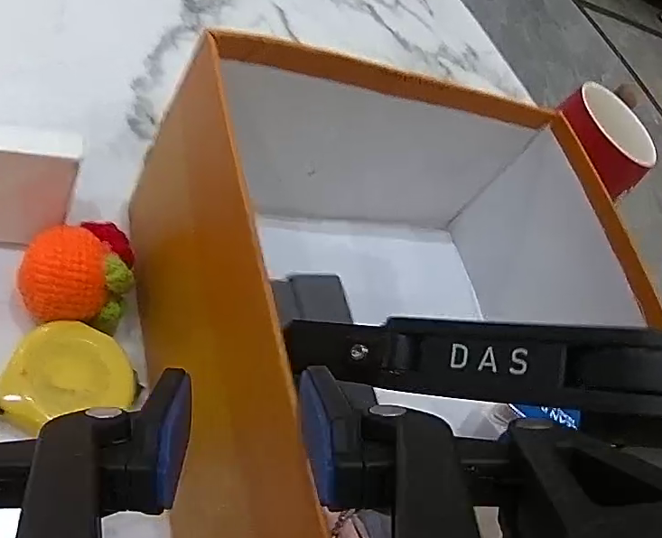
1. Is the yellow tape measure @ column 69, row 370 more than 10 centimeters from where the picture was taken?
Yes.
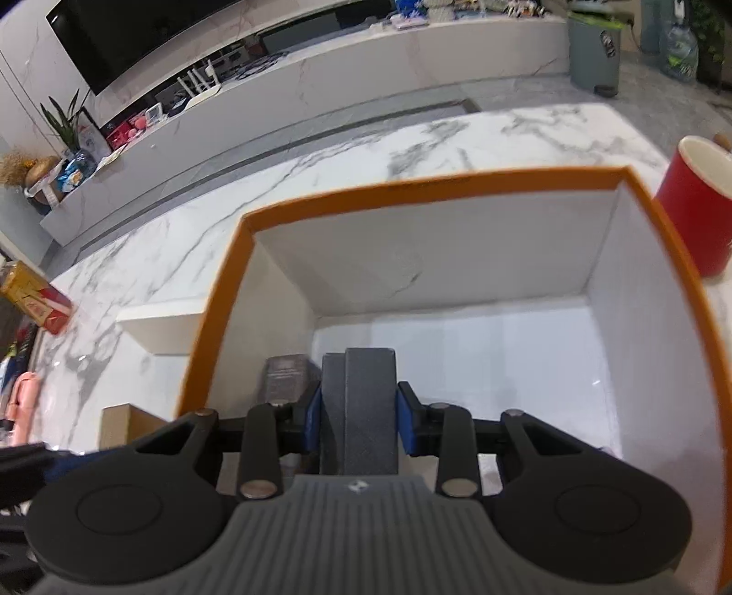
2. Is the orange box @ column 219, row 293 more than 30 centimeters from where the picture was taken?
No.
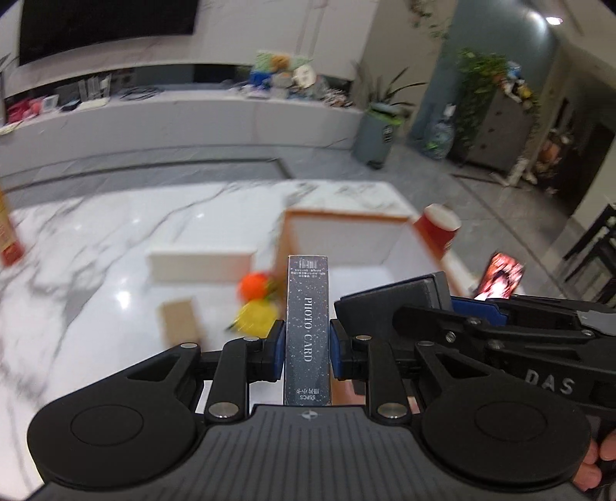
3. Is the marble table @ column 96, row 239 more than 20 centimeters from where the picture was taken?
Yes.
